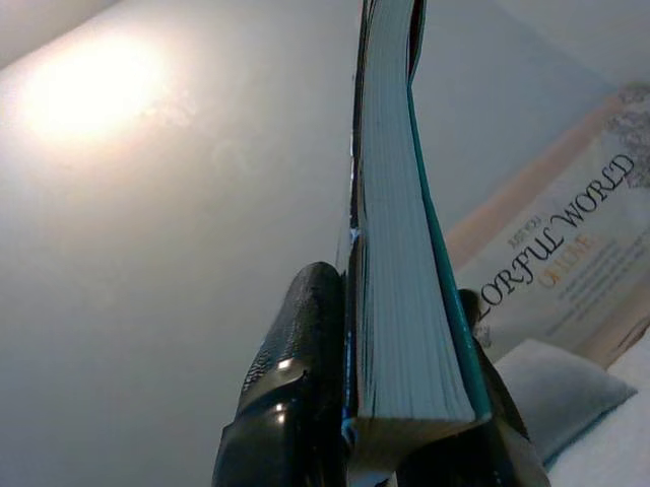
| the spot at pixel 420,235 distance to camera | 3 in |
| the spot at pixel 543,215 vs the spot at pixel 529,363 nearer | the spot at pixel 529,363 |
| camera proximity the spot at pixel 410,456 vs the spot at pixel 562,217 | the spot at pixel 410,456 |
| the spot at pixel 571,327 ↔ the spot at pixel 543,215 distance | 12 in |
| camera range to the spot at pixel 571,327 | 37 in |
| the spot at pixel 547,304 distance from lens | 38 in |
